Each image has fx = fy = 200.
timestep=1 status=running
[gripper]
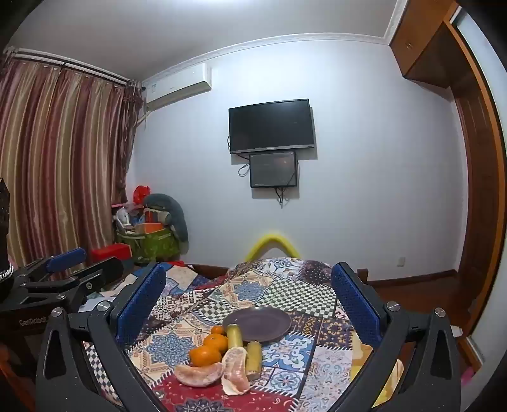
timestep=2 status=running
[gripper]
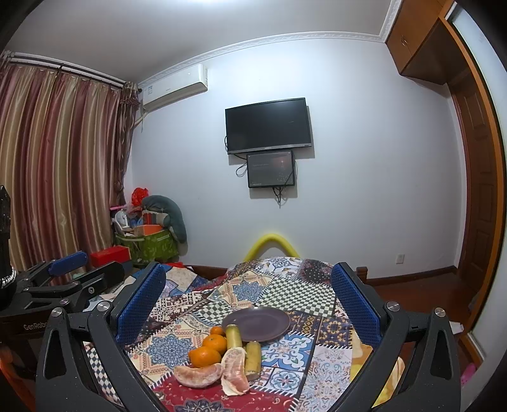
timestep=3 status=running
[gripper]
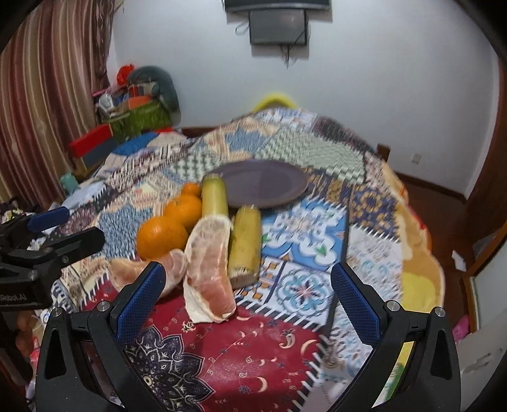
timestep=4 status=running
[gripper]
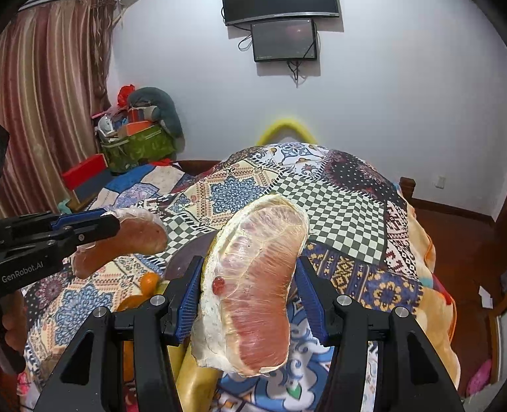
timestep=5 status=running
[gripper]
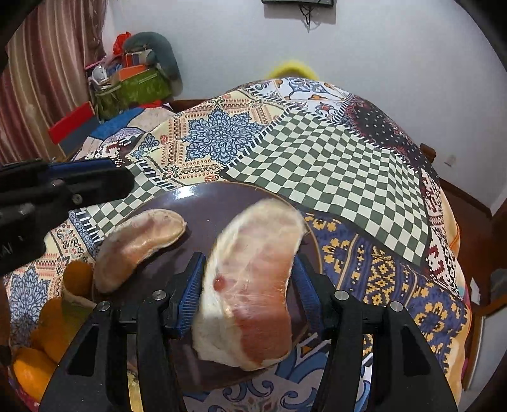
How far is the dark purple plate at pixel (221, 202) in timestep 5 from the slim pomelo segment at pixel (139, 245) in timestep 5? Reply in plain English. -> Straight-line distance, the dark purple plate at pixel (221, 202) in timestep 5 to the slim pomelo segment at pixel (139, 245) in timestep 5: 9 centimetres.
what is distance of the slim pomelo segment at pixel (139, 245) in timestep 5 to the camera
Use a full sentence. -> Looking through the camera, the slim pomelo segment at pixel (139, 245) in timestep 5 is about 15 centimetres away.
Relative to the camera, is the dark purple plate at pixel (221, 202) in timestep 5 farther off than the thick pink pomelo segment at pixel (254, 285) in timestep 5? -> Yes
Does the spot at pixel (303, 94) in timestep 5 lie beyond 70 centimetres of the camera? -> No
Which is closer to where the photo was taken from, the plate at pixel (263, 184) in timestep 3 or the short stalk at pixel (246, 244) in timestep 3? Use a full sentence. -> In the depth comparison of the plate at pixel (263, 184) in timestep 3 and the short stalk at pixel (246, 244) in timestep 3, the closer one is the short stalk.
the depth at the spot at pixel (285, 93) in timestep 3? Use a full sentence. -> The spot at pixel (285, 93) in timestep 3 sits 125 centimetres from the camera.
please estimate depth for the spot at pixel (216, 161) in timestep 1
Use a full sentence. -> The spot at pixel (216, 161) in timestep 1 appears at a camera distance of 179 centimetres.
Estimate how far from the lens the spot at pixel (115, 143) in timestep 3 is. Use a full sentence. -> Along the camera's viewing axis, the spot at pixel (115, 143) in timestep 3 is 97 centimetres out.
